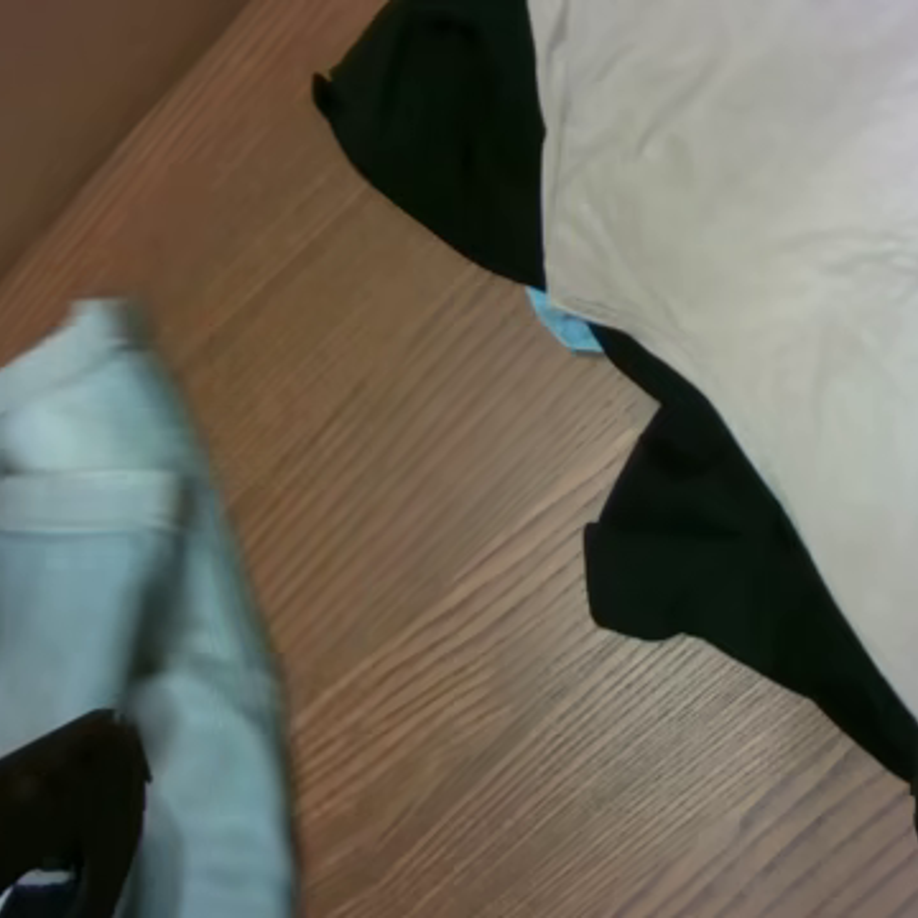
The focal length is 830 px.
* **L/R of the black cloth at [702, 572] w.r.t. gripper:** Right
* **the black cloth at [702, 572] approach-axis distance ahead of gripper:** 22.3 centimeters
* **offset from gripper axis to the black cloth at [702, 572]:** 7.1 centimeters right and 11.7 centimeters down
